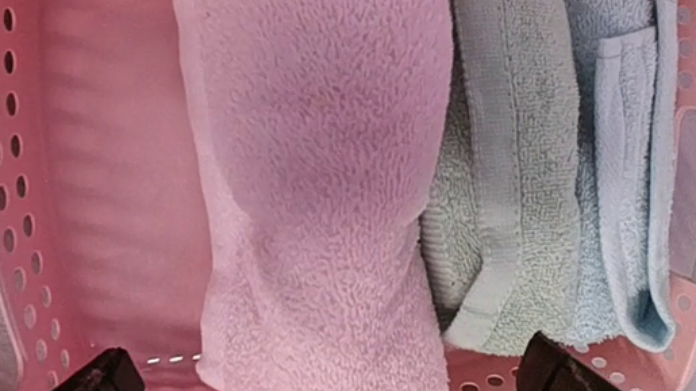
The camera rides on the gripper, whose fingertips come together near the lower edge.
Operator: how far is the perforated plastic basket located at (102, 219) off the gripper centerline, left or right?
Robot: 9.1 cm left
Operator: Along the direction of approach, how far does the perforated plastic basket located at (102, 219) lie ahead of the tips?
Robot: About 7.7 cm
